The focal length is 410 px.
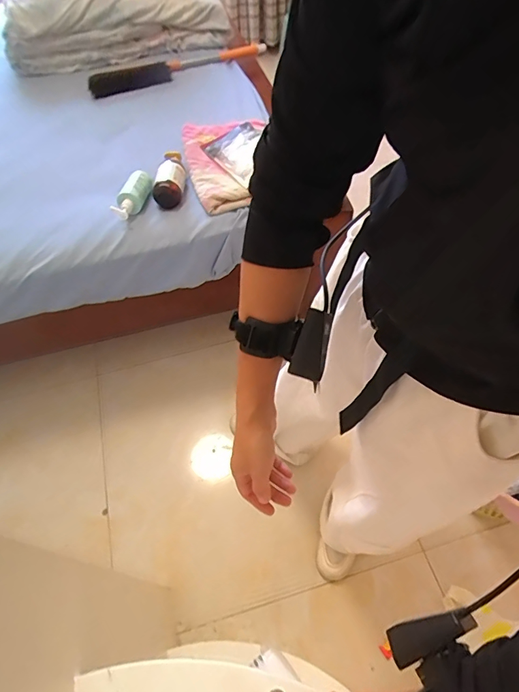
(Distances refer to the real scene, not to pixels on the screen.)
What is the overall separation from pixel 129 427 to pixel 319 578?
724 millimetres

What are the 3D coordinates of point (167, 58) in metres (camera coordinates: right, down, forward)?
(-0.314, -0.978, 1.412)

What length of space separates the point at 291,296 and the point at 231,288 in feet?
2.541

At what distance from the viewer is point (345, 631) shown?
0.996 meters

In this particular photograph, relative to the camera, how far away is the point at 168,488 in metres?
1.252

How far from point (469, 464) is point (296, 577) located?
83.5cm

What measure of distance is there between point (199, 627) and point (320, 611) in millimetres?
296

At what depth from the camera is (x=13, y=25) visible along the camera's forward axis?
1.306 meters

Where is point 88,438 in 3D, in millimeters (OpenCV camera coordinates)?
(-593, 322, 1435)

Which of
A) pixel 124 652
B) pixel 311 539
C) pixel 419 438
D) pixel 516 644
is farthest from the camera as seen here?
pixel 311 539

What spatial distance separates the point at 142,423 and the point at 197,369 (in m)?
0.270

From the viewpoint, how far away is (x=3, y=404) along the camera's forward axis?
1349 millimetres

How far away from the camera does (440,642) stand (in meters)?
0.327

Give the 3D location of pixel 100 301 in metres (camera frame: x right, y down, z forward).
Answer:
(-0.405, -0.114, 1.056)

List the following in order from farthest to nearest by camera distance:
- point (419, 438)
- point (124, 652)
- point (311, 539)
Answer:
1. point (311, 539)
2. point (124, 652)
3. point (419, 438)

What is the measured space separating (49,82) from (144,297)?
0.982m

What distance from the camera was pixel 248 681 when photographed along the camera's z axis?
1.557ft

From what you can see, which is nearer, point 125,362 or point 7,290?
point 7,290

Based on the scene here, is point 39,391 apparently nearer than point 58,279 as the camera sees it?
No

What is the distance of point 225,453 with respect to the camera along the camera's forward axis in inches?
49.54

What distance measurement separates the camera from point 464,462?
0.397m

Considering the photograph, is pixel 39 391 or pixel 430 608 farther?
pixel 39 391

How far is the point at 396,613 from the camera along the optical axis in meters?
1.021
